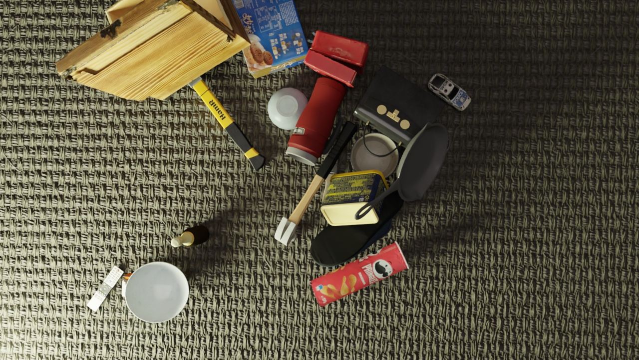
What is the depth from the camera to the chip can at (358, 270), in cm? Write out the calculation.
Edges: (314, 294), (403, 254)
Physical size parallel to the image plane ≈ 23.6 cm
Size in the image = √((403 − 314)² + (294 − 254)²) = 98 px
Focal length ≈ 460 px
Distance = focal length × physical size ÷ size in the image = 460 × 23.6 ÷ 98 = 110.8 cm
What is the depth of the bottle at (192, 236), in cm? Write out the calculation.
Edges: (170, 243), (209, 232)
Physical size parallel to the image plane ≈ 9.4 cm
Size in the image = √((209 − 170)² + (243 − 232)²) = 41 px
Distance = focal length × physical size ÷ size in the image = 460 × 9.4 ÷ 41 = 105.5 cm
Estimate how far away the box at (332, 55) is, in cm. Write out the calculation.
Edges: (310, 48), (363, 69)
Physical size parallel to the image plane ≈ 13.3 cm
Size in the image = √((363 − 310)² + (69 − 48)²) = 57 px
Distance = focal length × physical size ÷ size in the image = 460 × 13.3 ÷ 57 = 107.3 cm
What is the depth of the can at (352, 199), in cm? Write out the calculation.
Edges: (321, 203), (382, 203)
Physical size parallel to the image plane ≈ 14.0 cm
Size in the image = 382 − 321 = 61 px
Distance = focal length × physical size ÷ size in the image = 460 × 14.0 ÷ 61 = 105.6 cm
